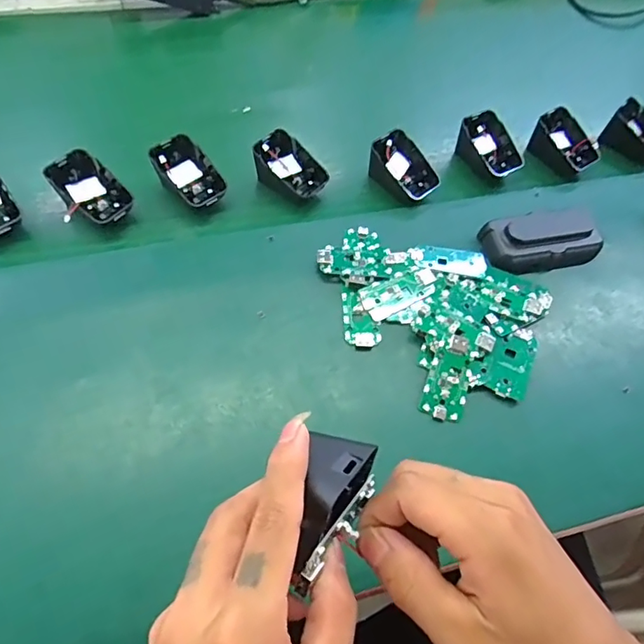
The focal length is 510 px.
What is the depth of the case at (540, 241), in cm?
45.3
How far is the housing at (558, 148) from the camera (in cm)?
52.4
